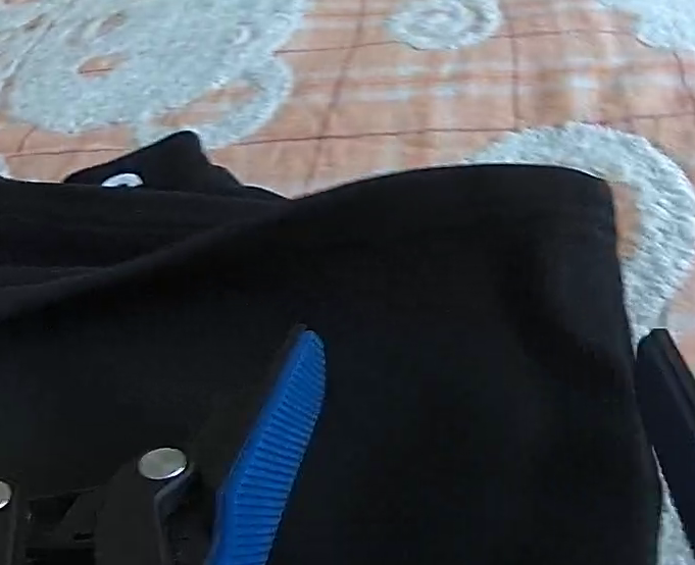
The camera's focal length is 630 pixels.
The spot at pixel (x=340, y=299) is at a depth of 175 mm.
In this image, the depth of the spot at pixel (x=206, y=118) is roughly 277 mm.
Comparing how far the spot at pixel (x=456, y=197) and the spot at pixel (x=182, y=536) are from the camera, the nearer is the spot at pixel (x=182, y=536).
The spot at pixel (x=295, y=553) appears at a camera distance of 139 mm.
